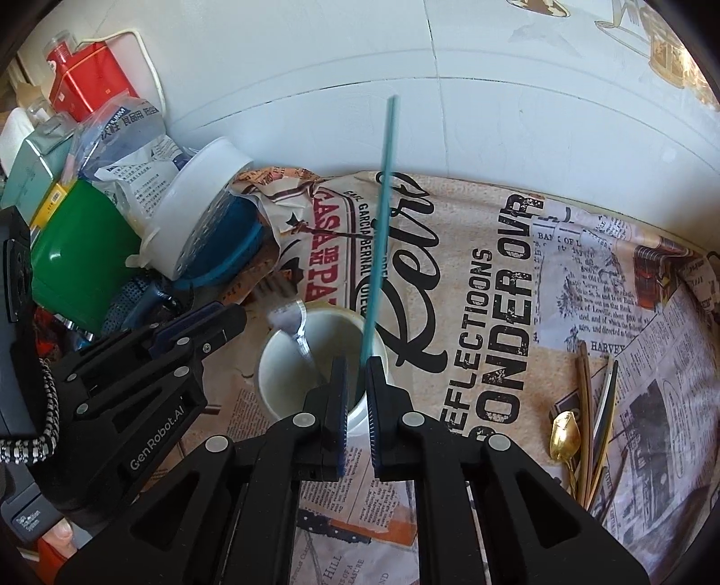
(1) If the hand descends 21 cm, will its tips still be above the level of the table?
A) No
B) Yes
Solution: A)
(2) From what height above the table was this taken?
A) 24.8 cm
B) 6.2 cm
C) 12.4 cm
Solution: A)
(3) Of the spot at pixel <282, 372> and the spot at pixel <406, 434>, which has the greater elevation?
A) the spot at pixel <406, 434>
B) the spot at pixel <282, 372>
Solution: A)
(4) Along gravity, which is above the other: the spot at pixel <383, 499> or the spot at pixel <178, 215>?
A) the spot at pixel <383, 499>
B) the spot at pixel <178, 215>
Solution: B)
